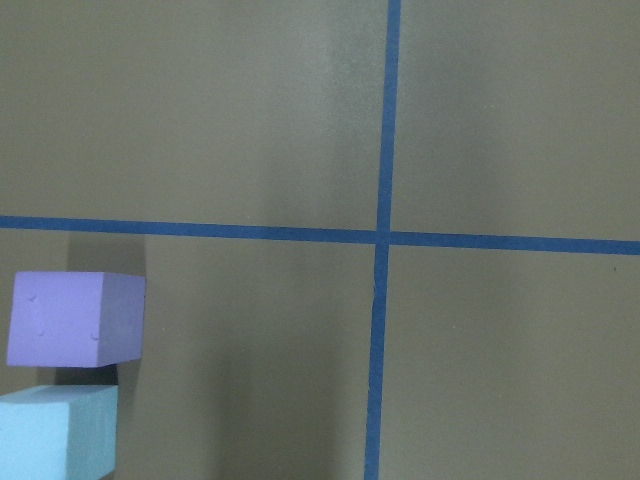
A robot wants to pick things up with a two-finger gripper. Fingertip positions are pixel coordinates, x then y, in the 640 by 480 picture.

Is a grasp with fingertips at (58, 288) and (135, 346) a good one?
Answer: No

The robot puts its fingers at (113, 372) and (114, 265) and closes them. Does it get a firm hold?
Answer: Yes

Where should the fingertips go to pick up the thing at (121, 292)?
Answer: [[83, 263], [83, 371]]

